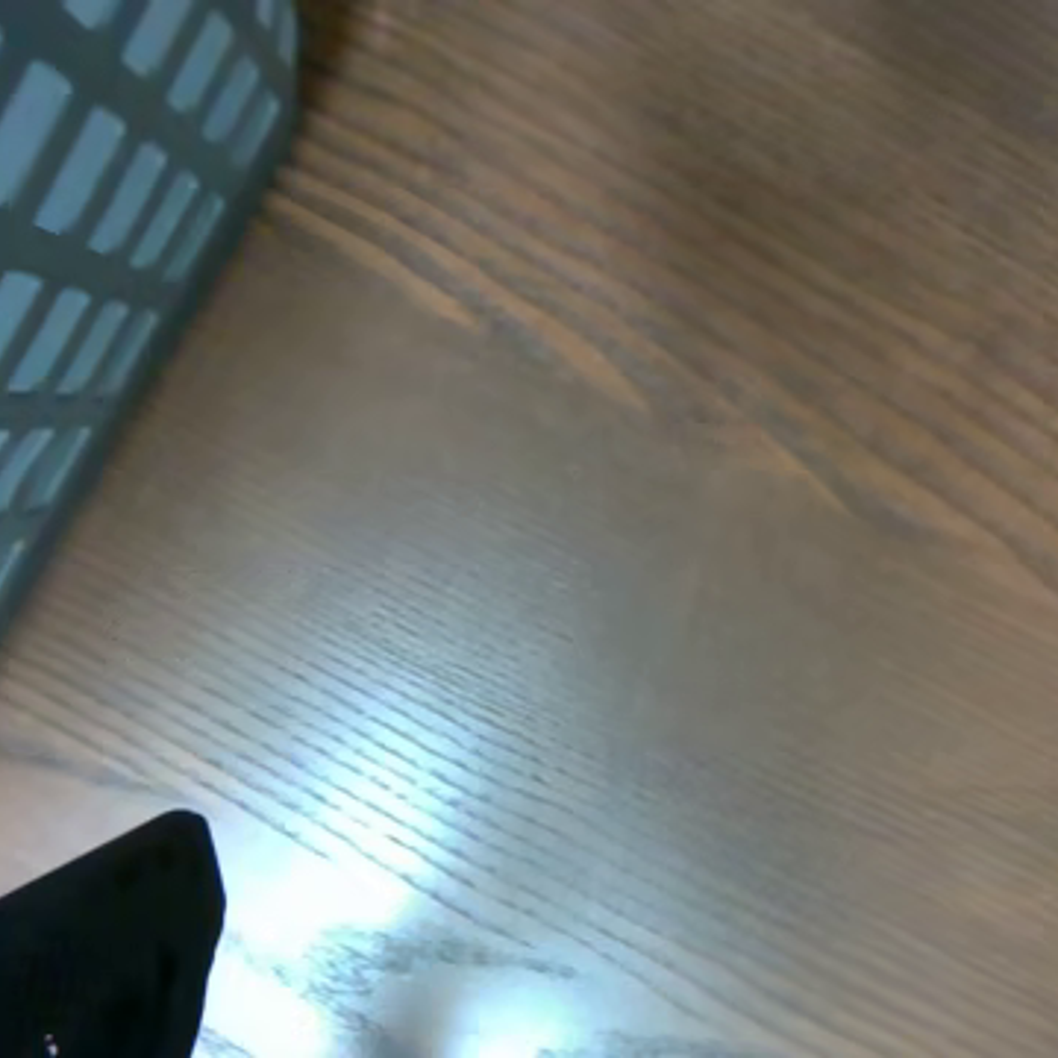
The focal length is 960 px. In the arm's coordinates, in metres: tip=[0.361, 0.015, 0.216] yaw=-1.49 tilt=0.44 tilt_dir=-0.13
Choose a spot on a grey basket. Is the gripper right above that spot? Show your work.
Grey basket: pixel (4, 151)
Spot straight below the gripper: (604, 613)
Offset right in the image ~ -0.109 m
Offset up in the image ~ 0.097 m
Image right, in the arm's axes = (cos(yaw), sin(yaw)) = (cos(-1.49), sin(-1.49)) = (0.081, -0.997)
Image up, in the arm's axes = (-sin(yaw), cos(yaw)) = (0.997, 0.081)
Move = offset right * image right + offset up * image up = -0.109 * (0.081, -0.997) + 0.097 * (0.997, 0.081) = (0.088, 0.117) m
Goal = tip + move = (0.361, 0.015) + (0.088, 0.117) = (0.449, 0.132) m
Distance to move = sqrt(0.088**2 + 0.117**2) = 0.146 m
Lined up (within 0.02 m)? 0.146 >= 0.02, so no
